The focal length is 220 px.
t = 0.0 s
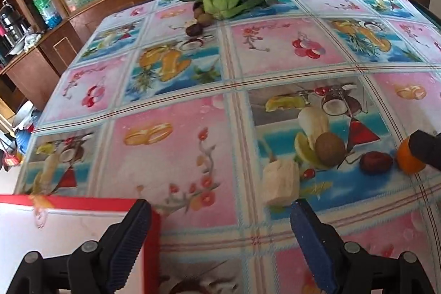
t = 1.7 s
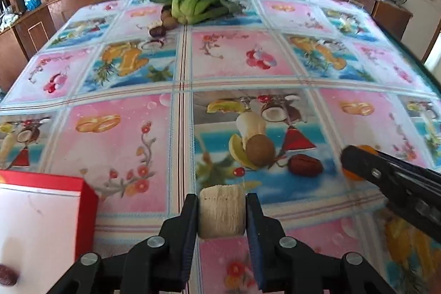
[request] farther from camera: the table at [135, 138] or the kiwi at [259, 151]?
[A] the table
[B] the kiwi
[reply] A
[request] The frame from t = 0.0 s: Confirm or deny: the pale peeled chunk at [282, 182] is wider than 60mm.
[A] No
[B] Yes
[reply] A
